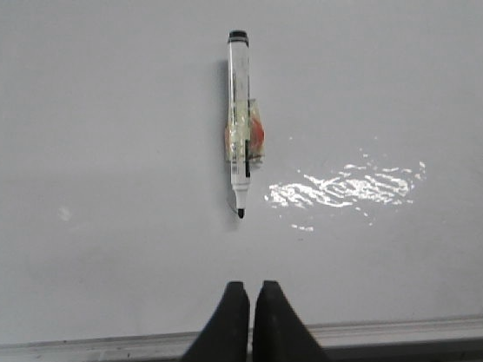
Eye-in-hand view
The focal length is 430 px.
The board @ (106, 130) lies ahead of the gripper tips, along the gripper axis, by 0.227 meters.
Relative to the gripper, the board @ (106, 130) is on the left.
